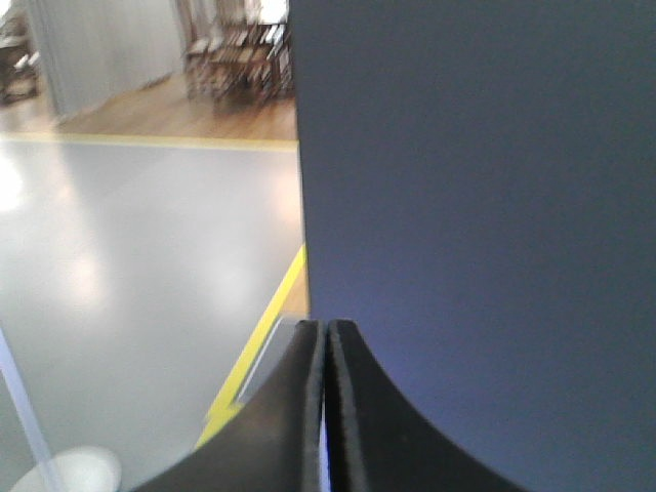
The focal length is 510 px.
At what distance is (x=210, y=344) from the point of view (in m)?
1.869

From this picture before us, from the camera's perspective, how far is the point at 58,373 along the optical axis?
1.799m

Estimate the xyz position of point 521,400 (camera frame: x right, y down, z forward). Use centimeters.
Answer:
(21.1, 17.9, 53.2)

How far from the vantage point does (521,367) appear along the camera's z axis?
514 millimetres

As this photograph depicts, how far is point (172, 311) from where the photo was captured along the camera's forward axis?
2.066m

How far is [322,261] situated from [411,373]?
0.529ft

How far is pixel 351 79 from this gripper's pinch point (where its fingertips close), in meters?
0.341

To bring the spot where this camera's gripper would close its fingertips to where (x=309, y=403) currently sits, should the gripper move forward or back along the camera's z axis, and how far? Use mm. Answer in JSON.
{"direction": "back", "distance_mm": 39}

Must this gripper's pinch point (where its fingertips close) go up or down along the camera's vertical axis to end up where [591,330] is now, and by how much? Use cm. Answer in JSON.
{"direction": "down", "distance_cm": 6.5}

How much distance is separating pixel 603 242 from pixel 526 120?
0.424 ft

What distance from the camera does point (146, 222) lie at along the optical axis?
2811 millimetres

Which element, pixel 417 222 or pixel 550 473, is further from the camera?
pixel 550 473

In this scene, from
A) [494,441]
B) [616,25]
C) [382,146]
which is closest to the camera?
[616,25]

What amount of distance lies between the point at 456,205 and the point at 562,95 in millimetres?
120

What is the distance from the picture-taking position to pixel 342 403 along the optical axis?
83 millimetres

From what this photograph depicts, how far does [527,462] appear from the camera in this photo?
1.868 feet

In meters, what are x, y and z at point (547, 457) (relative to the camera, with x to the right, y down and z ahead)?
(0.251, 0.252, 0.560)

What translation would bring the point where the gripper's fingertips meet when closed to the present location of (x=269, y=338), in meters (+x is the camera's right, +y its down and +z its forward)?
(-0.191, 0.384, 1.791)

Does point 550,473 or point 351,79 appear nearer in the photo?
point 351,79

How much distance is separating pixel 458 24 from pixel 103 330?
194.1cm

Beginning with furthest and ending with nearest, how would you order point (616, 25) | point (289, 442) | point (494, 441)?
point (494, 441) > point (616, 25) > point (289, 442)

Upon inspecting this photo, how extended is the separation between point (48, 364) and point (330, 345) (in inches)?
80.53

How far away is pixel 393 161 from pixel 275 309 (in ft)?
5.521

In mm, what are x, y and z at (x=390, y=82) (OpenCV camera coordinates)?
(58, -121, 417)

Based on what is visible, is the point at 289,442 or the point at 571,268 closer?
the point at 289,442

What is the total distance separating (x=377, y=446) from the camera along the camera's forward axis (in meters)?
0.069

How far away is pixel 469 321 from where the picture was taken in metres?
0.502
